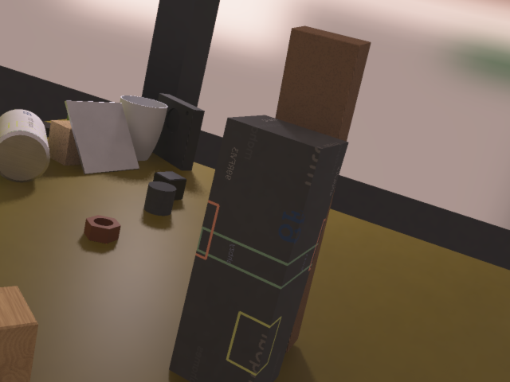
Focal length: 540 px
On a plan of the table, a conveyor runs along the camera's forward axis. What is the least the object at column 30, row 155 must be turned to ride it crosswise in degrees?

67

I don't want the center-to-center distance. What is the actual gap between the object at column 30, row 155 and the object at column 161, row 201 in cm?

12.5

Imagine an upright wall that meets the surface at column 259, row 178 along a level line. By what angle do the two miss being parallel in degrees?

0

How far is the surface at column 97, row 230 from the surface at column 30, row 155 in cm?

16.9

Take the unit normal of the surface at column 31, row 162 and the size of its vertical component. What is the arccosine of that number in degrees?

90

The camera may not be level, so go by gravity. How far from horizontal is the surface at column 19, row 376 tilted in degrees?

90

